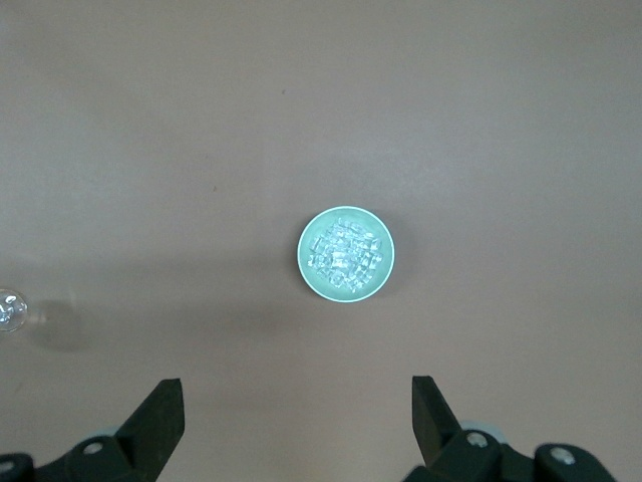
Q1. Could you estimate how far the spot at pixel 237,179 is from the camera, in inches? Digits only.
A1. 23.1

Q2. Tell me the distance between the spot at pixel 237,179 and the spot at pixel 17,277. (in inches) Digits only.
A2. 15.1

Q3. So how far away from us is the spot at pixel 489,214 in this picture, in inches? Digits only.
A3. 23.0

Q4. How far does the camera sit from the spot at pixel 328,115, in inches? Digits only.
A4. 22.7

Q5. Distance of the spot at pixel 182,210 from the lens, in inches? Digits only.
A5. 23.3

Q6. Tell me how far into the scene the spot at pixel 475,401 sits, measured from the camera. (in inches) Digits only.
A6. 24.0

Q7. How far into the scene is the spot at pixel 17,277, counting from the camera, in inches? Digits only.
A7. 23.8

